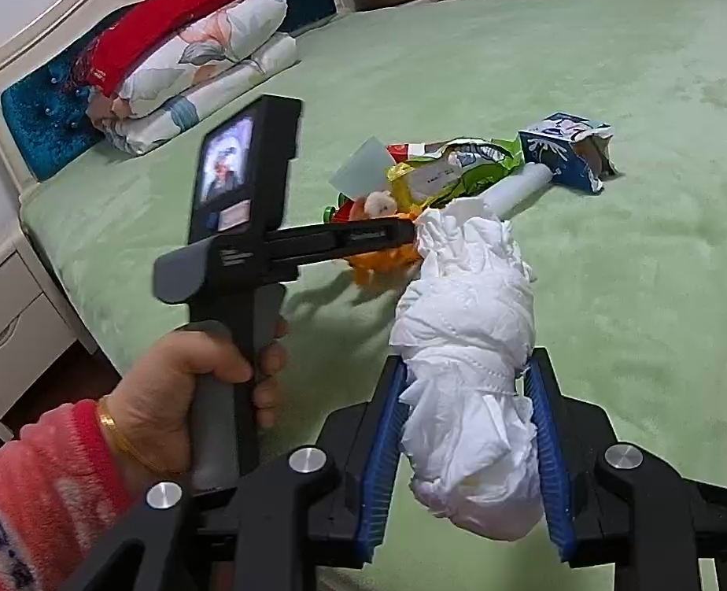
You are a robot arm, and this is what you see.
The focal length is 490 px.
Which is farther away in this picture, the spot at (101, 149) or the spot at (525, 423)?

The spot at (101, 149)

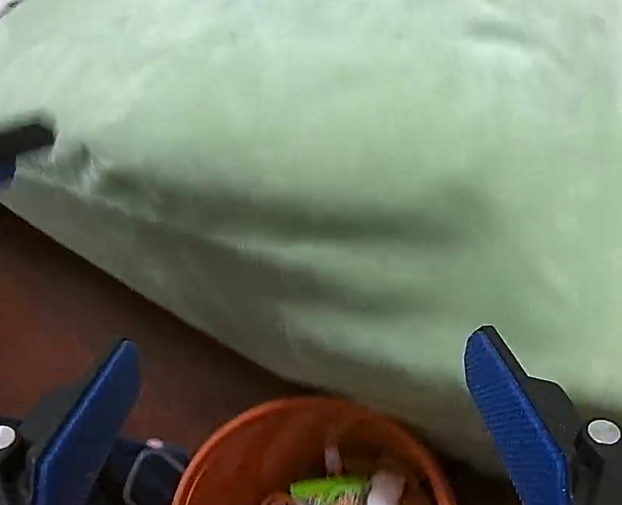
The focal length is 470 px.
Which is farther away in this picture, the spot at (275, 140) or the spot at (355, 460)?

The spot at (355, 460)

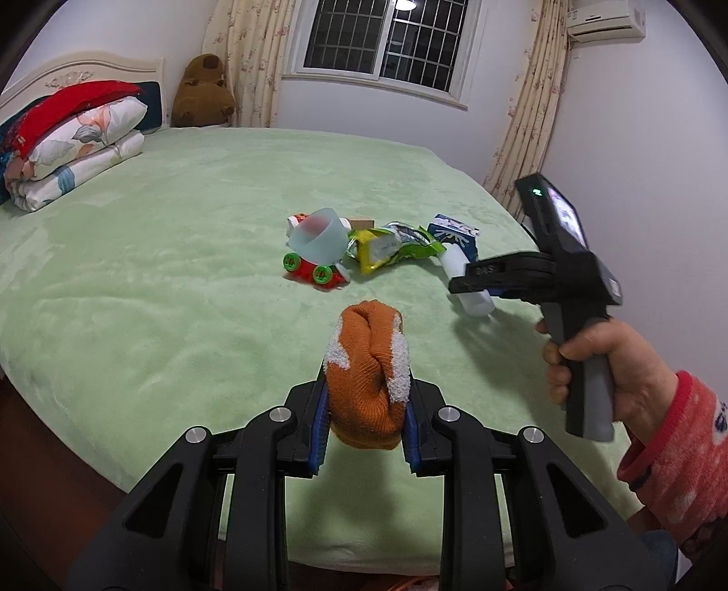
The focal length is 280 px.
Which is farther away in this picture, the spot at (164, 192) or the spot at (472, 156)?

The spot at (472, 156)

